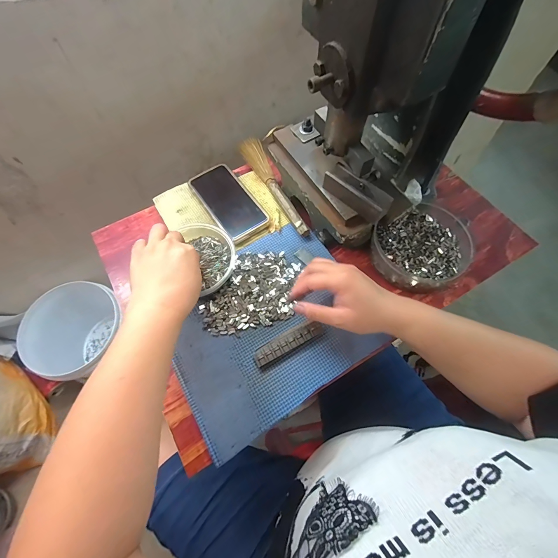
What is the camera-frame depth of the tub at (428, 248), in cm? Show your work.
Edges: (370, 248), (473, 248)
Physical size parallel to the image plane ≈ 15.2 cm
Size in pixels = 473 - 370 = 103 px
Focal length ≈ 300 px
Depth = focal length × physical size / size in pixels = 300 × 15.2 / 103 = 44.3 cm
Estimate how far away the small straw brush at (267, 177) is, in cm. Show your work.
Edges: (248, 138), (302, 235)
Physical size parallel to the image plane ≈ 18.7 cm
Size in pixels = √((302 - 248)² + (235 - 138)²) = 111 px
Depth = focal length × physical size / size in pixels = 300 × 18.7 / 111 = 50.5 cm
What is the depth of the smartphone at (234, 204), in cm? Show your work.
Edges: (202, 172), (252, 234)
Physical size parallel to the image plane ≈ 13.2 cm
Size in pixels = √((252 - 202)² + (234 - 172)²) = 80 px
Depth = focal length × physical size / size in pixels = 300 × 13.2 / 80 = 49.5 cm
